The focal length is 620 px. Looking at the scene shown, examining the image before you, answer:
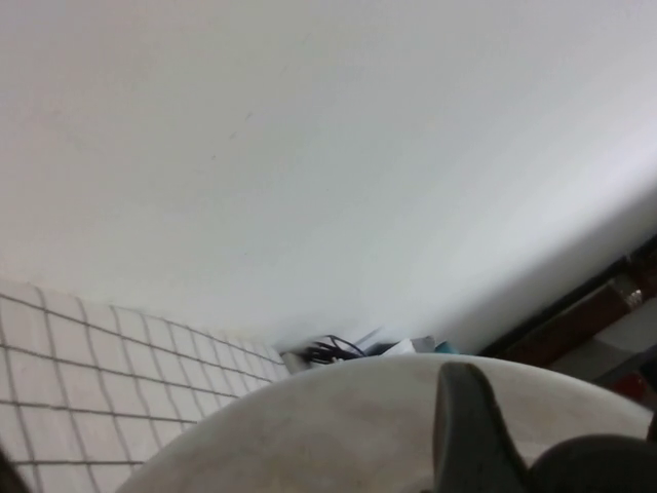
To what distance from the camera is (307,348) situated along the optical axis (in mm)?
1015

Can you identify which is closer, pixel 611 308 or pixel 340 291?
pixel 340 291

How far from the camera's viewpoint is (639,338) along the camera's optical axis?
10.565ft

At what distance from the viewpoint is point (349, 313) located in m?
0.979

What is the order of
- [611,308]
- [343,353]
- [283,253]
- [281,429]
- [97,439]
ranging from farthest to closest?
1. [611,308]
2. [343,353]
3. [283,253]
4. [97,439]
5. [281,429]

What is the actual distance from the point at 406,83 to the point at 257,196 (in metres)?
0.157

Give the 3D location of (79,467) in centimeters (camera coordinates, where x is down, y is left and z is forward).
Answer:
(14.9, 17.2, 43.8)

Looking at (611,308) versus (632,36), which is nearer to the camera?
(632,36)

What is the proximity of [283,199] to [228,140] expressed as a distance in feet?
0.399

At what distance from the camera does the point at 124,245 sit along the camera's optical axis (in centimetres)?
50.6

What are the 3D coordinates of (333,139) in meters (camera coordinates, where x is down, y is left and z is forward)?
(-0.098, -0.007, 0.525)

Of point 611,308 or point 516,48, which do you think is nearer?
point 516,48

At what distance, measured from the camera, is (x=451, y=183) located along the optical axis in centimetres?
75.2

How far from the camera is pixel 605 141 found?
957mm

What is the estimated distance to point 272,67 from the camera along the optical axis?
1.353 feet

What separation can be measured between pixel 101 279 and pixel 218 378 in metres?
0.227

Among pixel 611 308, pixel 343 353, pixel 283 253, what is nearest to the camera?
pixel 283 253

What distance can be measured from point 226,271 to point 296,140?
0.620 ft

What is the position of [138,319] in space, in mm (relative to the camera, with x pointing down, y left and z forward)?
(65, 187, 624)

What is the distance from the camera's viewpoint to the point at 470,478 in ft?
0.247

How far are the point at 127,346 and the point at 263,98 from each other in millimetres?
283

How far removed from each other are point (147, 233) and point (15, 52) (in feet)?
0.682

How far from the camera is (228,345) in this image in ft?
2.607
